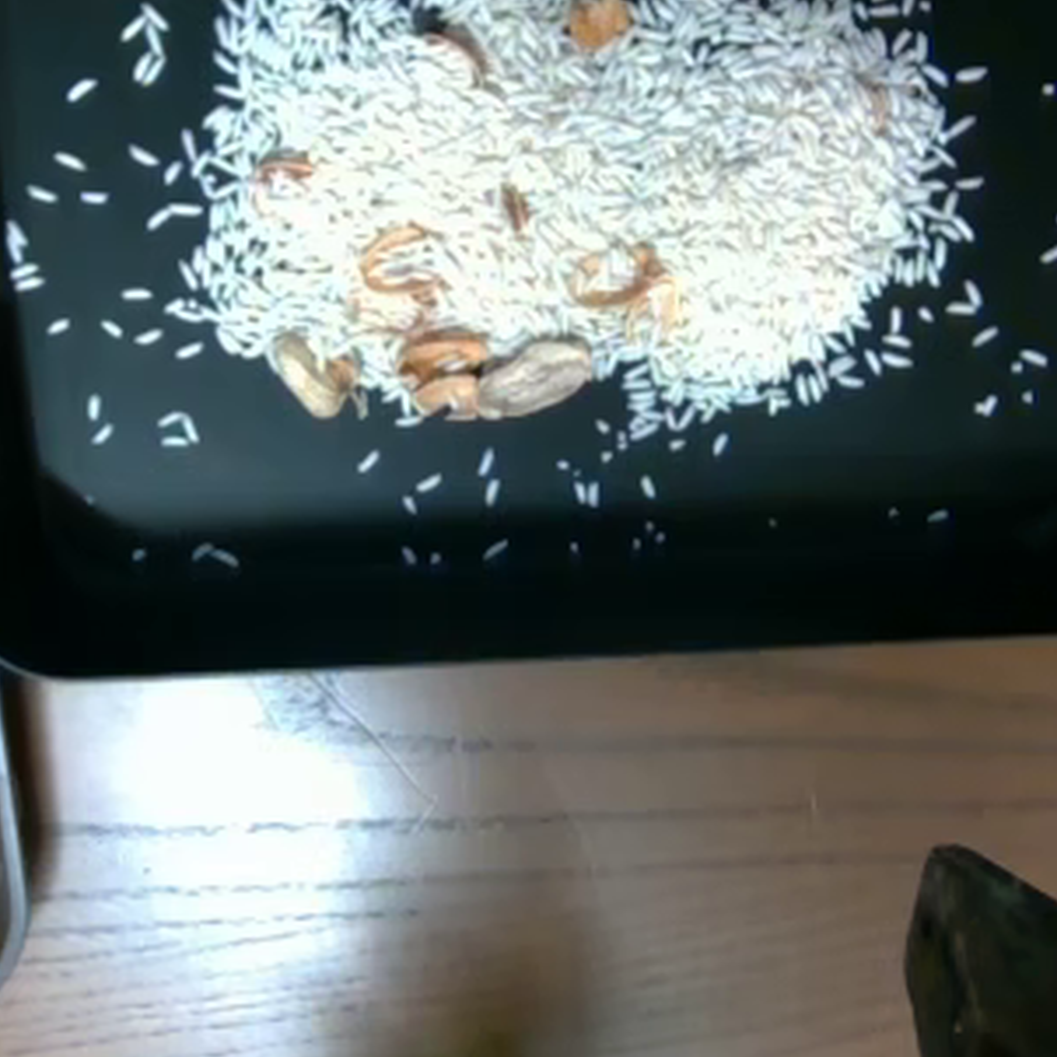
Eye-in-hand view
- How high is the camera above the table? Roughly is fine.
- The camera is 10 in above the table.
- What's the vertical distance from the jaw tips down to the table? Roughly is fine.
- The fingertips are 7 in off the table.
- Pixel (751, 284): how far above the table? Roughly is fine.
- Pixel (751, 284) is 0 in above the table.
